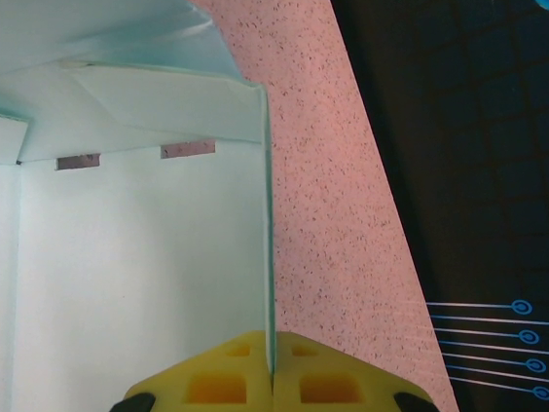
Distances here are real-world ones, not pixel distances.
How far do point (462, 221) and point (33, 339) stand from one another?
1.227 ft

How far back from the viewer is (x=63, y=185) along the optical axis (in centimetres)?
14.9

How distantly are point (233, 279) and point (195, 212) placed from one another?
0.091 feet

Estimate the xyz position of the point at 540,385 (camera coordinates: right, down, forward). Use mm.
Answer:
(287, 193, 410)

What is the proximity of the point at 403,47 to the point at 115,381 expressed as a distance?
347 mm

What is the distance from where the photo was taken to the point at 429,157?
14.89 inches

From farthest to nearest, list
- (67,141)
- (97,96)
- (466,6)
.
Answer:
(466,6) → (67,141) → (97,96)

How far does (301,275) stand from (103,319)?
157 mm

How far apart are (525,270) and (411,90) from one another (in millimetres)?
207

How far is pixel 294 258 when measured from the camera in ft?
0.886

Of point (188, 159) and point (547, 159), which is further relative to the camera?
point (547, 159)

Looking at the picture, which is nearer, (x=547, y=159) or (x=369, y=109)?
(x=547, y=159)

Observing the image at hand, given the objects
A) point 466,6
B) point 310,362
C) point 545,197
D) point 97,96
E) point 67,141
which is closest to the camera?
point 310,362

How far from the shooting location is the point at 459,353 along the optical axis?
452 mm

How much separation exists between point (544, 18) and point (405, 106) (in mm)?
121

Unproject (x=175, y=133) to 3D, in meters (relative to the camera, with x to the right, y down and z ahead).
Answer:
(-0.036, -0.026, 0.137)

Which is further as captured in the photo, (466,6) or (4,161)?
(466,6)

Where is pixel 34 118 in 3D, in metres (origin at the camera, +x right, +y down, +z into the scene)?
(-0.080, -0.029, 0.125)

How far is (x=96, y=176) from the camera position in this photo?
14.7 centimetres

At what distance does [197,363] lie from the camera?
73 millimetres

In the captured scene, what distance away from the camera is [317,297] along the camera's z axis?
0.284 metres

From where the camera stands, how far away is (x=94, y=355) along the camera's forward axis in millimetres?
140

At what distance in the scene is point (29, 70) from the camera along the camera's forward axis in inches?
4.07
